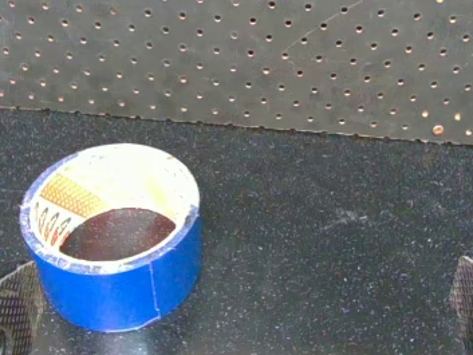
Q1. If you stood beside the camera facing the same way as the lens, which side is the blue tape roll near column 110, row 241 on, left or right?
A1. left

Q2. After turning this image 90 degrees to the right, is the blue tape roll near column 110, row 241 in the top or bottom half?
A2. top

